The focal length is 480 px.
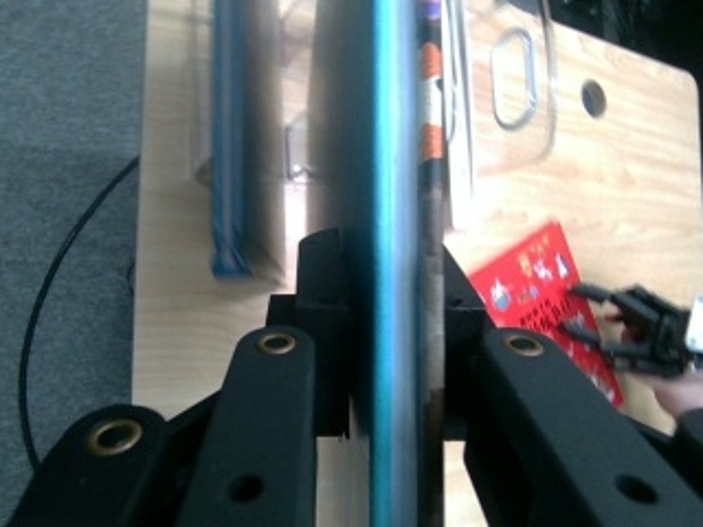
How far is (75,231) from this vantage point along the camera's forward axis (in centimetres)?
88.0

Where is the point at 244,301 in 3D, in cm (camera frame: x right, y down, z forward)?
(-8.9, 3.2, 39.0)

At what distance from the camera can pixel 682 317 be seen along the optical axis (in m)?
0.51

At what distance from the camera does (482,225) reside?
527 millimetres

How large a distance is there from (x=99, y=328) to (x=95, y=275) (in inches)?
4.06

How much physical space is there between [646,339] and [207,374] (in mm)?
471

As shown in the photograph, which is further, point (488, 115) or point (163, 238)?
point (488, 115)

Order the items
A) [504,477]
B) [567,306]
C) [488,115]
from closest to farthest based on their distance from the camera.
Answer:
[504,477]
[488,115]
[567,306]

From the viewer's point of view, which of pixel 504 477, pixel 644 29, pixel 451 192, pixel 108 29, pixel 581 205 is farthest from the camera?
pixel 644 29

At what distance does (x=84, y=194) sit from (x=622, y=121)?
0.92 m

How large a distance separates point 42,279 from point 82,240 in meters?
0.10

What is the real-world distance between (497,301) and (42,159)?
33.57 inches

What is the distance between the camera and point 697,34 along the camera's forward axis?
1496 millimetres

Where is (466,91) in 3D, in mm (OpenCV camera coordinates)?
(83, -126, 352)

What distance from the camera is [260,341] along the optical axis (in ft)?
0.25

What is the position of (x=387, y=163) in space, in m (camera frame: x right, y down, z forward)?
(0.005, -0.015, 0.072)

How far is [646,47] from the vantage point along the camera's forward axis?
1.66 m

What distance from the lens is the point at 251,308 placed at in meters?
0.39

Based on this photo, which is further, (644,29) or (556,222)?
(644,29)

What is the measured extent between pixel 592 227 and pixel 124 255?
81.8cm

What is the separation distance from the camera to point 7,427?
0.81 m

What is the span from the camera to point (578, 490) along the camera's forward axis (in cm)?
5.0

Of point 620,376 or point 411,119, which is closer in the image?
point 411,119
